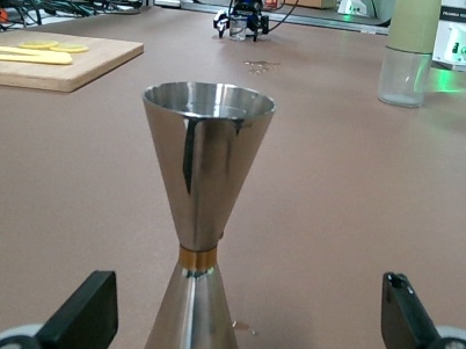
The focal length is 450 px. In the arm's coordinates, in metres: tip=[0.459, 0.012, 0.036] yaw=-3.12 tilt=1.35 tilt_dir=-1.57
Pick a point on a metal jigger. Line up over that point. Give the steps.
Metal jigger: pixel (208, 126)
Where the gripper would land: below the picture
Gap right in the picture ≈ -0.018 m
Gap up in the picture ≈ -0.005 m (as if seen from straight overhead; perspective puts the point's pixel above the landing spot)
Picture right, in the arm's axes = (cos(yaw), sin(yaw)) = (cos(-3.12), sin(-3.12)) = (-1.000, -0.022)
Picture up, in the arm's axes = (-sin(yaw), cos(yaw)) = (0.022, -1.000)
Move = gap right × picture right + gap up × picture up = -0.018 × (-1.000, -0.022) + (-0.005) × (0.022, -1.000) = (0.018, 0.005) m
Target = tip + move = (0.459, 0.012) + (0.018, 0.005) = (0.477, 0.017) m
Distance to move = √(0.018² + 0.005²) = 0.019 m
Lined up already (within 0.02 m)? 0.019 < 0.02, so yes
